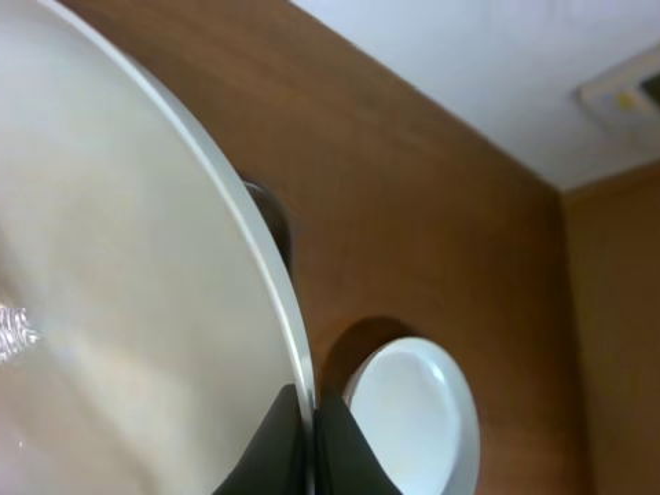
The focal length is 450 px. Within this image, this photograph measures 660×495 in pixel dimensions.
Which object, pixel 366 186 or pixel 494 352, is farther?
pixel 494 352

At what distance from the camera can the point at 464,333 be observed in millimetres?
537

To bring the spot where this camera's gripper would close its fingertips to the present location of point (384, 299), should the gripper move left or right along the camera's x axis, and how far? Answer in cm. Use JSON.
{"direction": "right", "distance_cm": 6.1}

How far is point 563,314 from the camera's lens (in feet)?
2.287

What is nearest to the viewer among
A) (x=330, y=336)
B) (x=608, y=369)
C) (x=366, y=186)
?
(x=330, y=336)

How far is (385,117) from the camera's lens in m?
0.558

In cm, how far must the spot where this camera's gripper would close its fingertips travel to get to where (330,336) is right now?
32.5

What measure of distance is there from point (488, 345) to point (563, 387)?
0.174m

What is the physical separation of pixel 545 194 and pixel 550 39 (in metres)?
0.309

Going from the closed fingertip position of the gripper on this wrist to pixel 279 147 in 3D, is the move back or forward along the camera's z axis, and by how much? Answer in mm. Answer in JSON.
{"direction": "forward", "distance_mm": 346}

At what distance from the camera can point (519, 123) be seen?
65.9 centimetres

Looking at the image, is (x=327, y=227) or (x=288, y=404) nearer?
(x=288, y=404)

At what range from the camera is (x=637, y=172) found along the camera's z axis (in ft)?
2.352

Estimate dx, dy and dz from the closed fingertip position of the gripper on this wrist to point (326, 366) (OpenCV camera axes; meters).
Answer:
(0.001, 0.073, 0.309)

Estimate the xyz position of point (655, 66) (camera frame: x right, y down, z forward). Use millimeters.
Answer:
(386, -215, 544)

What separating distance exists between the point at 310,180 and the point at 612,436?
55.9cm

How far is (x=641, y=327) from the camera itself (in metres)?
0.651

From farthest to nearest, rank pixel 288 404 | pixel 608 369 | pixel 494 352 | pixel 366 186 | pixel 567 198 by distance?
pixel 567 198 > pixel 608 369 > pixel 494 352 > pixel 366 186 > pixel 288 404

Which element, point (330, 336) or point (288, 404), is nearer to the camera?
point (288, 404)

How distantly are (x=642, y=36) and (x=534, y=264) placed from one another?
0.318 m

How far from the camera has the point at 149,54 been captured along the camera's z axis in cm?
37.8

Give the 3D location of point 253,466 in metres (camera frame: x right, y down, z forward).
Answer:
(-0.011, 0.030, 0.061)

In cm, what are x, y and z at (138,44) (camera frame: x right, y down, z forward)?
(-16.6, -17.5, 37.4)

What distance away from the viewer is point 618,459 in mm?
622

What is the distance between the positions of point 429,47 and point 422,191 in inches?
6.99

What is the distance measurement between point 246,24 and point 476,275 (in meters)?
0.405

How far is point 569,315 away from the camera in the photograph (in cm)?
71.2
